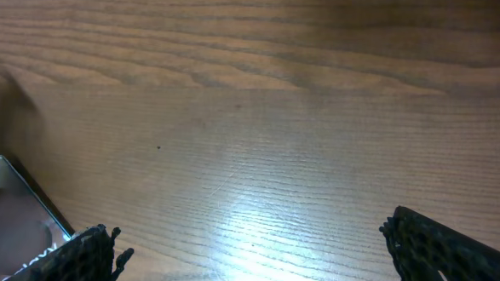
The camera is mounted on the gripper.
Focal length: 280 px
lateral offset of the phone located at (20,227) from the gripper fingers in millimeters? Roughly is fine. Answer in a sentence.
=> My estimate is 256 millimetres left.
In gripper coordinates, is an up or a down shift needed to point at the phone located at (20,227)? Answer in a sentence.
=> It's down in the gripper's frame.
